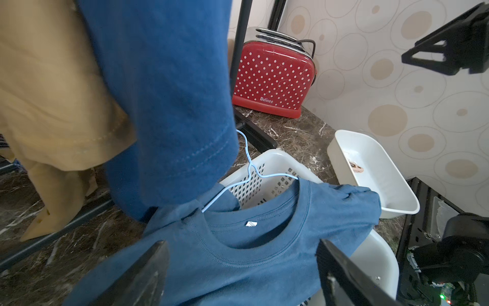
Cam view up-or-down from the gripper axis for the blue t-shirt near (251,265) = down
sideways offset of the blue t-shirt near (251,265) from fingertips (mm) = right: 11
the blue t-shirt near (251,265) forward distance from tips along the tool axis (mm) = 71
